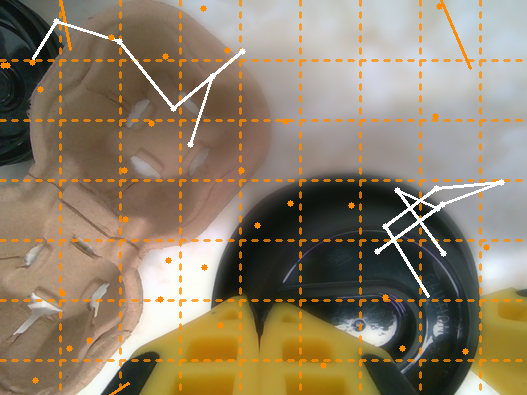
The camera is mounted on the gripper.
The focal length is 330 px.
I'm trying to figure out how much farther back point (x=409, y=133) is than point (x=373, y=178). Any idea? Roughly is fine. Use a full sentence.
The distance from the camera to point (x=409, y=133) minus the distance to point (x=373, y=178) comes out to 11 centimetres.
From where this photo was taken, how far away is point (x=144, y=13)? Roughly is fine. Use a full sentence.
Seen from the camera, point (x=144, y=13) lies at a depth of 15 centimetres.
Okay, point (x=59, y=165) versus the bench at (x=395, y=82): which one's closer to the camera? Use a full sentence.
The nearer to the camera, of point (x=59, y=165) and the bench at (x=395, y=82), is point (x=59, y=165).
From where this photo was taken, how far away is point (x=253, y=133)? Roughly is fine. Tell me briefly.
The camera sees point (x=253, y=133) at a depth of 16 centimetres.
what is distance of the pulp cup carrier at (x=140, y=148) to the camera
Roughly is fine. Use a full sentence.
The picture puts the pulp cup carrier at (x=140, y=148) at a depth of 20 centimetres.
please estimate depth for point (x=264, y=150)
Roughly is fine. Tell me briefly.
In camera coordinates, point (x=264, y=150) has a depth of 16 centimetres.
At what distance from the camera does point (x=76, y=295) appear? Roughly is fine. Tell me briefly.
Along the camera's viewing axis, point (x=76, y=295) is 21 centimetres out.
